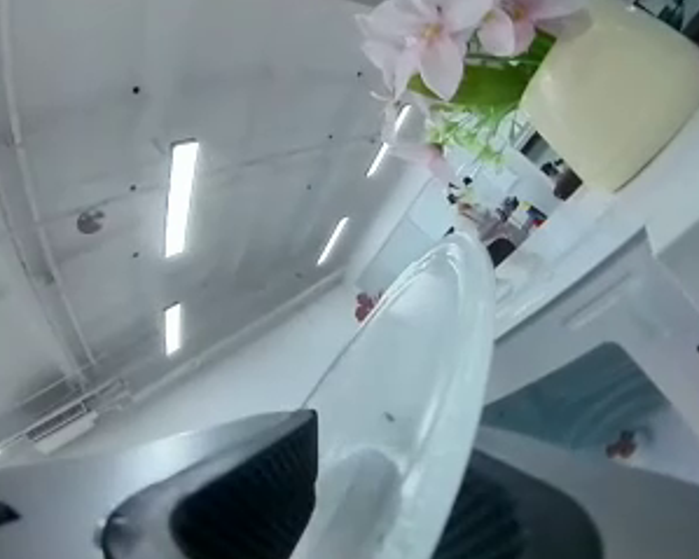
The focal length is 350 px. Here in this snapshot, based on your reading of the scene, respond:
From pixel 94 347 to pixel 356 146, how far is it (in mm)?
3971

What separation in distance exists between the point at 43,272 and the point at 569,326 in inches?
136.95

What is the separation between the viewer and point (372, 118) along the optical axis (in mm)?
3966

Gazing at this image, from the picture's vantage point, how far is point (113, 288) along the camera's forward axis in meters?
3.186

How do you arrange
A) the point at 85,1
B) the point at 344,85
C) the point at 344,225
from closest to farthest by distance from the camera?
the point at 85,1 → the point at 344,85 → the point at 344,225

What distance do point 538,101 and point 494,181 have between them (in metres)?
4.574

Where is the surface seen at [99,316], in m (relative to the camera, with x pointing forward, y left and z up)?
(3.294, 2.619, -0.437)

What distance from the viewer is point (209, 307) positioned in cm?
472.9

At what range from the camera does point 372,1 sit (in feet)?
4.332

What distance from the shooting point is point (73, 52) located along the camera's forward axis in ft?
4.943

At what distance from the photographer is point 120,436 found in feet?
12.640

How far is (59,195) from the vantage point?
6.869 ft

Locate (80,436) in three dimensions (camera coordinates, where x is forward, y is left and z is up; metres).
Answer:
(3.725, 3.369, -2.043)

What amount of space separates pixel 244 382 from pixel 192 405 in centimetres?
74.4

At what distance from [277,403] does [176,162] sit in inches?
133.12

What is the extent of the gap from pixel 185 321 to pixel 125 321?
0.918 m

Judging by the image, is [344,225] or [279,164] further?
[344,225]

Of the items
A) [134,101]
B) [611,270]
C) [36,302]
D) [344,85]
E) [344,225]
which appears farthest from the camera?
[344,225]

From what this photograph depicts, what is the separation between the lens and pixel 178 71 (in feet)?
6.858

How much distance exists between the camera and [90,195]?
2290 millimetres

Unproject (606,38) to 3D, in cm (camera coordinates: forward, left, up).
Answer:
(12.2, -12.2, 11.1)

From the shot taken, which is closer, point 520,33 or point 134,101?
point 520,33

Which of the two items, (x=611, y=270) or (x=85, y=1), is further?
(x=85, y=1)
